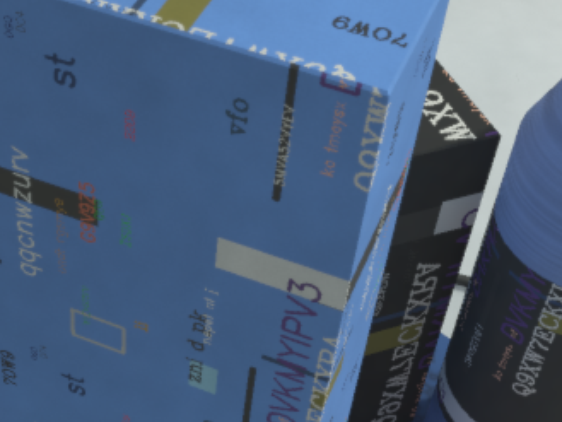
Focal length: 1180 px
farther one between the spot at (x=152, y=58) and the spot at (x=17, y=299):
the spot at (x=17, y=299)
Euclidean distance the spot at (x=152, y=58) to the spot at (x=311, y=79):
3.8 centimetres
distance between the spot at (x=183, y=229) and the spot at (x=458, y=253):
21.3 centimetres
